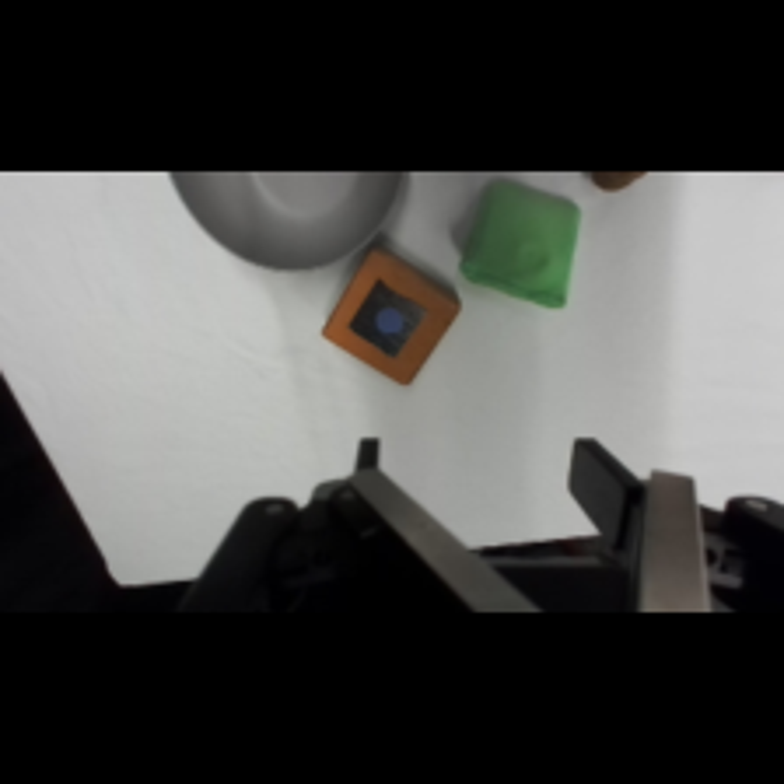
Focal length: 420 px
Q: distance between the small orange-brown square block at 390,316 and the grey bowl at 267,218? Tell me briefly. Approximately 135 mm.
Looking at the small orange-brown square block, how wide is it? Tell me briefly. roughly 87 mm
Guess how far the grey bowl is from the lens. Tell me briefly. It's 364 mm away.
